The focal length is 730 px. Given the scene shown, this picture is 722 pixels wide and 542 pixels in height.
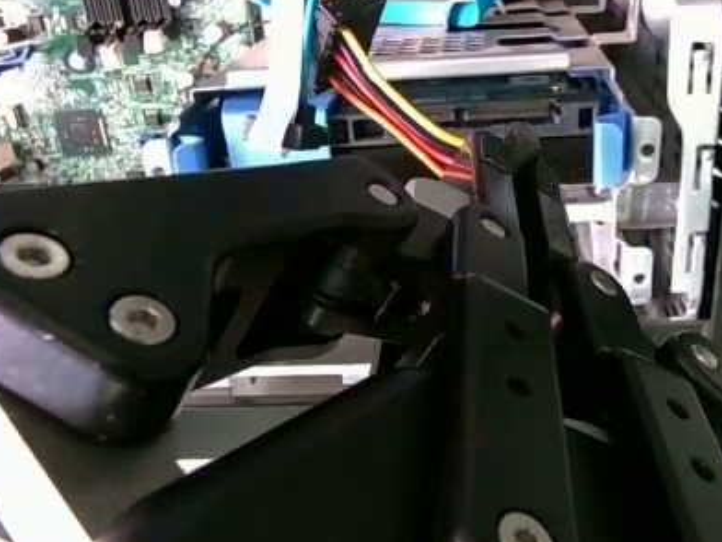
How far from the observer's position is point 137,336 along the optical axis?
7.2 centimetres

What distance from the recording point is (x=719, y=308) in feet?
0.561

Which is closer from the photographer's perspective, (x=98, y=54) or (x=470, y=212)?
(x=470, y=212)

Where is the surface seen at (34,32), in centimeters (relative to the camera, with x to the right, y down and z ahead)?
(-14.1, -10.4, 32.7)

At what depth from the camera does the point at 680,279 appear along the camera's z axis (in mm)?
174

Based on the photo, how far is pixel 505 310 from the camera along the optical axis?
95 millimetres

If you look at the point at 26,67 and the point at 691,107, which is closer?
the point at 691,107

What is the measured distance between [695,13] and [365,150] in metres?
0.084

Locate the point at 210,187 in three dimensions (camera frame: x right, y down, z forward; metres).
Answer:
(-0.019, -0.011, 0.097)

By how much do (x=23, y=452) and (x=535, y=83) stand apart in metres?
0.147

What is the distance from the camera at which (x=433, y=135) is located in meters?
0.155

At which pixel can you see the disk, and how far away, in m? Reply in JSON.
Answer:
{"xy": [465, 76], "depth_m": 0.182}

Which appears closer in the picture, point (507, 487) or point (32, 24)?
point (507, 487)

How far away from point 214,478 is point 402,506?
1.8 centimetres

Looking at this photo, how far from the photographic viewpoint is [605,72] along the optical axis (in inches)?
6.97

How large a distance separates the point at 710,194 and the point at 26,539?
0.497 ft

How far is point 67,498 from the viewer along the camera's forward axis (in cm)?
6.7

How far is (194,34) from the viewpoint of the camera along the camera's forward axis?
31.6cm
